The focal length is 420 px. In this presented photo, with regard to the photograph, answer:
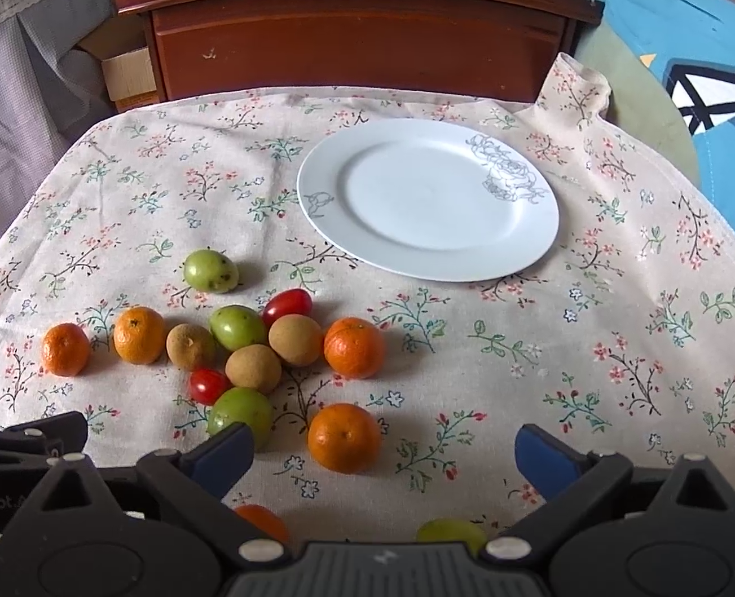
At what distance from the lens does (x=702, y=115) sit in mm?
203

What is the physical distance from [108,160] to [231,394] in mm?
336

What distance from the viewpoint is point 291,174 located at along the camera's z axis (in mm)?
339

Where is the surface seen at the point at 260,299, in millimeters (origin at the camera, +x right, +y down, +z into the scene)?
(-67, 0, 257)

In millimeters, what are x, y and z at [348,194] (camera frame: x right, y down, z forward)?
(-15, -80, 316)

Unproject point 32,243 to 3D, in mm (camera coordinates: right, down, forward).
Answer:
(-303, -56, 289)

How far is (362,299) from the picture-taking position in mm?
256

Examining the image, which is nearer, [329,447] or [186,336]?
[329,447]

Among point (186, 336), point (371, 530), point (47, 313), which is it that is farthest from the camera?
point (47, 313)

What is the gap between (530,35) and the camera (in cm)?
35.5

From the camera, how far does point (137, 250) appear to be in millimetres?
285

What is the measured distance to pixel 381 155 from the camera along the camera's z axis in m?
0.352

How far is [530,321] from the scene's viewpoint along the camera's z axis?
24.8 cm

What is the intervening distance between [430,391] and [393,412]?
2.3 cm

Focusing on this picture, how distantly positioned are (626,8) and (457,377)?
0.366m

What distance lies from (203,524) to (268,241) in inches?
9.62

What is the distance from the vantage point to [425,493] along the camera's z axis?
18.3 centimetres

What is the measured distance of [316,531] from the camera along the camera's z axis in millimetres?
170

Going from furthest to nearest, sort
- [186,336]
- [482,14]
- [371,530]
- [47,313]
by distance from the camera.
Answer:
[482,14]
[47,313]
[186,336]
[371,530]

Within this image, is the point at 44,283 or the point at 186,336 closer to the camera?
the point at 186,336

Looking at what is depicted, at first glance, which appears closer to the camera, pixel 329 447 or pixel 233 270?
pixel 329 447

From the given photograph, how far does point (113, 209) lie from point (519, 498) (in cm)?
37.4

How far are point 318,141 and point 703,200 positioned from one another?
1.065 feet
